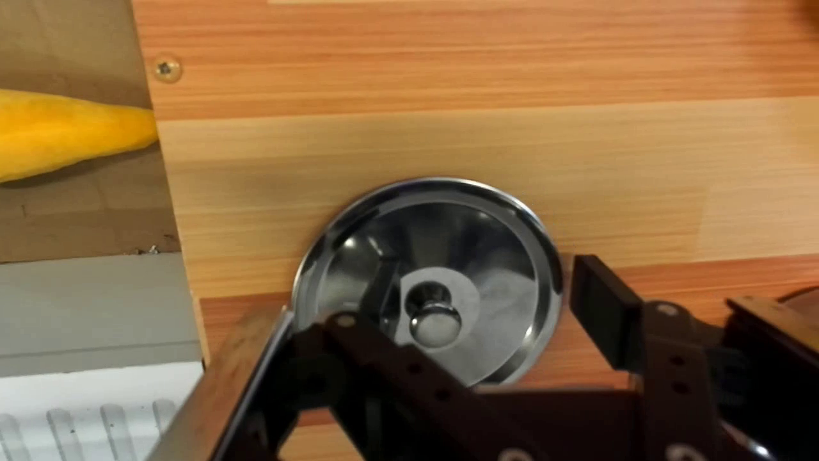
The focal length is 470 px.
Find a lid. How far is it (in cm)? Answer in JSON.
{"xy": [487, 243], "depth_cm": 16.7}
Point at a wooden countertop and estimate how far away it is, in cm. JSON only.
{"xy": [487, 141], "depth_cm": 15.8}
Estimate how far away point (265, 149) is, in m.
0.151
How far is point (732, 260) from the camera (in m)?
0.185
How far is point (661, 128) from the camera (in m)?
0.162
